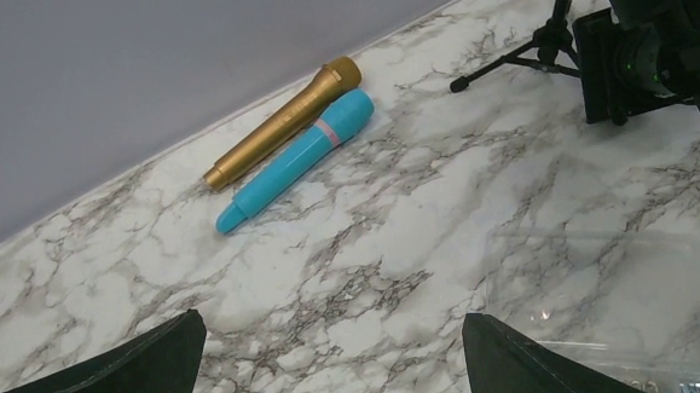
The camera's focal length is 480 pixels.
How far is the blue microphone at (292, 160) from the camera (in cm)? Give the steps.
Physical size ≈ 23.0 cm
Endpoints: (217, 221), (369, 98)
Apparent size = √((369 - 217)² + (221 - 98)²) = 196 px
Depth = focal length · physical size / apparent size = 480 · 23.0 / 196 = 56.3 cm
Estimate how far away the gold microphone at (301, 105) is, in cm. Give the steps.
Physical size ≈ 23.1 cm
Endpoints: (205, 181), (355, 64)
Apparent size = √((355 - 205)² + (181 - 64)²) = 190 px
Depth = focal length · physical size / apparent size = 480 · 23.1 / 190 = 58.4 cm
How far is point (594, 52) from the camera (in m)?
0.441
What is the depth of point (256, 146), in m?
0.572
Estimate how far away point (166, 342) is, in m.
0.121
